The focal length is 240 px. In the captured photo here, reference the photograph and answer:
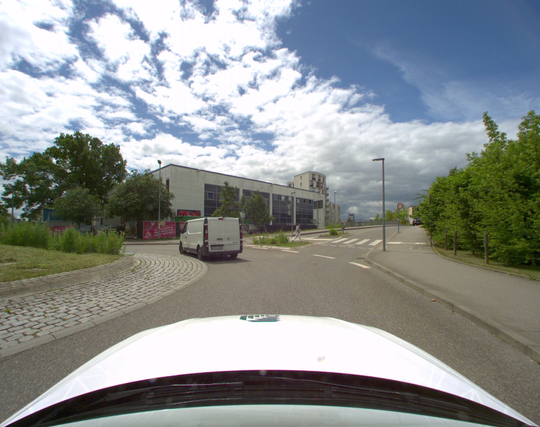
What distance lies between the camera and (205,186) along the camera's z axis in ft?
126

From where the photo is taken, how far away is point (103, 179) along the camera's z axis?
41.0 m

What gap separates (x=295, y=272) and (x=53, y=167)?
1680 inches

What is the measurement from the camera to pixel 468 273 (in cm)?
699

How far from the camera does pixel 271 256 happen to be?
39.3ft

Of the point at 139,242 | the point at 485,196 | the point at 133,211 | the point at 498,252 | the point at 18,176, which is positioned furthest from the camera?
the point at 18,176

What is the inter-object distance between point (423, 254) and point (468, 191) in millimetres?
3073

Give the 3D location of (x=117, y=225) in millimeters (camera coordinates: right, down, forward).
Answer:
(-25927, 2029, 39637)

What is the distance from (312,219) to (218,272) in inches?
2157

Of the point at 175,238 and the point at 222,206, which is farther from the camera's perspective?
the point at 222,206

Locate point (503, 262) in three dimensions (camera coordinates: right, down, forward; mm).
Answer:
(7858, 1666, 8654)

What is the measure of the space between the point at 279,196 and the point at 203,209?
744 inches

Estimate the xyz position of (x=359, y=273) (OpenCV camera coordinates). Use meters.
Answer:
(2.77, 1.86, 7.73)

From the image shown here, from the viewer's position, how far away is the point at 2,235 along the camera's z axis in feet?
30.4

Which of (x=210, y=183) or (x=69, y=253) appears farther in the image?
(x=210, y=183)

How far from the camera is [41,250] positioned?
8621mm

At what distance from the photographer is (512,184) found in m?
9.09

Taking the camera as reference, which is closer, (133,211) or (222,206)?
(133,211)

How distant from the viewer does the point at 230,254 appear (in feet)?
34.7

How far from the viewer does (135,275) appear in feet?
22.0

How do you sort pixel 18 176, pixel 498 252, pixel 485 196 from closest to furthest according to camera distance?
1. pixel 498 252
2. pixel 485 196
3. pixel 18 176

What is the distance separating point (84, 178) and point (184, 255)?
111 ft

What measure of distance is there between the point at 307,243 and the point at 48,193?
3881 cm
